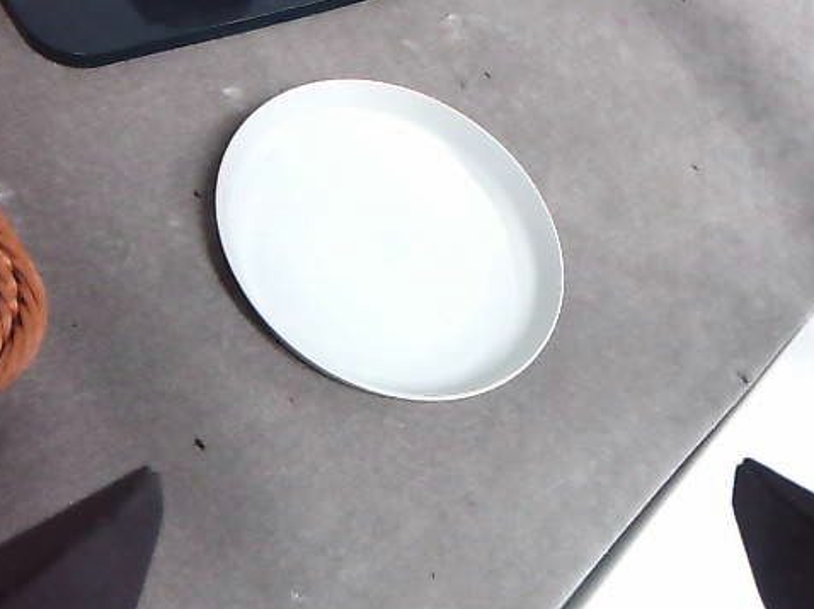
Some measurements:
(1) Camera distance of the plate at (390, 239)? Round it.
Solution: Approximately 16 in.
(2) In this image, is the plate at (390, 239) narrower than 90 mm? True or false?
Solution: false
